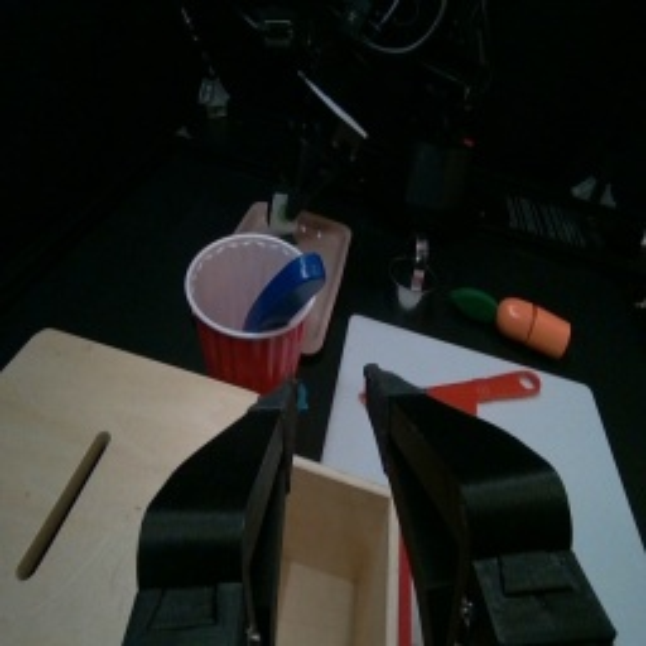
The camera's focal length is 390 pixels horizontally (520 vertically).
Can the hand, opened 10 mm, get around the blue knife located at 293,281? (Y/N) N.
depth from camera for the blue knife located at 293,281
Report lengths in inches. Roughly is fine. ~8 in.
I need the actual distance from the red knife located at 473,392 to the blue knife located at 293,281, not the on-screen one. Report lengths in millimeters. ~225 mm.
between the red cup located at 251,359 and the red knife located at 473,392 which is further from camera The red knife.
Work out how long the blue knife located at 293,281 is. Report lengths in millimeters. ~63 mm.
